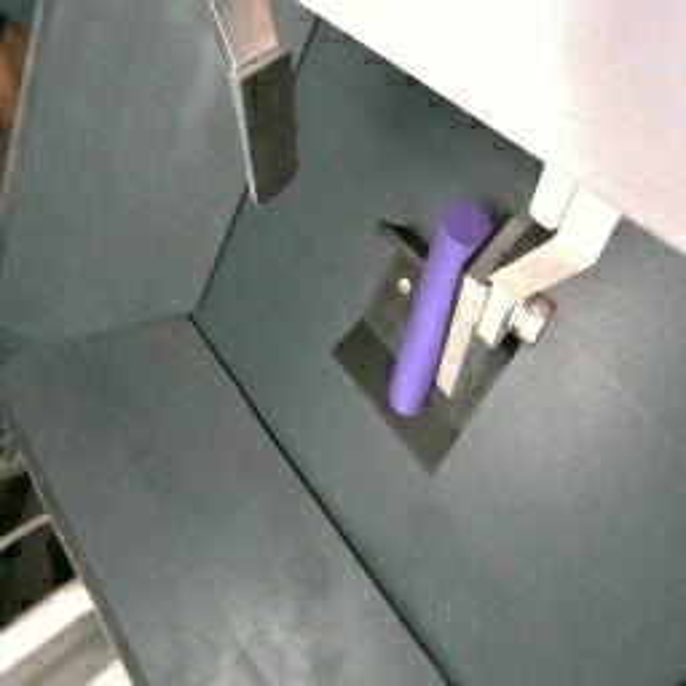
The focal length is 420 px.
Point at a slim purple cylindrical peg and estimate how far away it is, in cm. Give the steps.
Location: (430, 312)
Edge pixels: (395, 410), (472, 205)
Span in pixels = √((472 - 395)² + (410 - 205)²) = 219 px
True span ≈ 15.0 cm
Distance = focal length × true span / span in pixels = 420 × 15.0 / 219 = 28.8 cm
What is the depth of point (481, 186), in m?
0.344
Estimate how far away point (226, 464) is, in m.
0.453
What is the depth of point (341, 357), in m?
0.380
